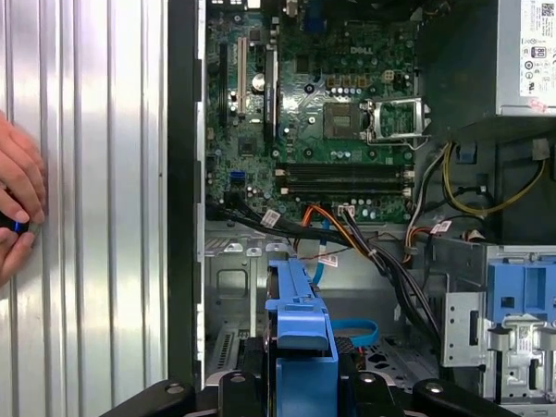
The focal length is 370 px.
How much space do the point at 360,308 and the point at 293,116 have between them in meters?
0.247

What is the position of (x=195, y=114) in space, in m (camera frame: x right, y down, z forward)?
(-0.061, -0.070, 0.271)

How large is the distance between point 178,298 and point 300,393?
0.552ft

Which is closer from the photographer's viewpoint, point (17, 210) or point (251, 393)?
point (251, 393)

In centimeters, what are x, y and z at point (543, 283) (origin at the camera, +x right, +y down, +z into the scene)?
(20.8, 5.9, 28.7)

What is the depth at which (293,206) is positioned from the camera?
42.8 centimetres

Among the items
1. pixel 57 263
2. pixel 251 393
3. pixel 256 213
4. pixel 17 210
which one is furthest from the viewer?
pixel 57 263

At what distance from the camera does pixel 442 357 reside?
295 millimetres

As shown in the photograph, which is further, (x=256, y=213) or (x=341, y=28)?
(x=341, y=28)

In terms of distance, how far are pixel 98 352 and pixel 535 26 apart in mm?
553

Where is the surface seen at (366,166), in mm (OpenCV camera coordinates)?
(103, -48, 428)

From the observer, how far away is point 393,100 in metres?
0.420

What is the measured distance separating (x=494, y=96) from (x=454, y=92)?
6.6cm

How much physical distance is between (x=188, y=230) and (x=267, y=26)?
0.281 metres

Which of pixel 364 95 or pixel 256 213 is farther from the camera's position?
pixel 364 95

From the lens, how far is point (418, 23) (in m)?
0.432

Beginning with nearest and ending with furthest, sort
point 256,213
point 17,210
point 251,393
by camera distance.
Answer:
point 251,393 → point 256,213 → point 17,210

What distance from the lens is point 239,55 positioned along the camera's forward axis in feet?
1.375

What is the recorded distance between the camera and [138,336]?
441mm

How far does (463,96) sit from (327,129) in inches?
5.68

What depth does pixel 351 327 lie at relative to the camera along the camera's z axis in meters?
0.335

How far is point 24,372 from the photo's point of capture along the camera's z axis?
43.5 cm

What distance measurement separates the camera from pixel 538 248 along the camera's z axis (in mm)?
290
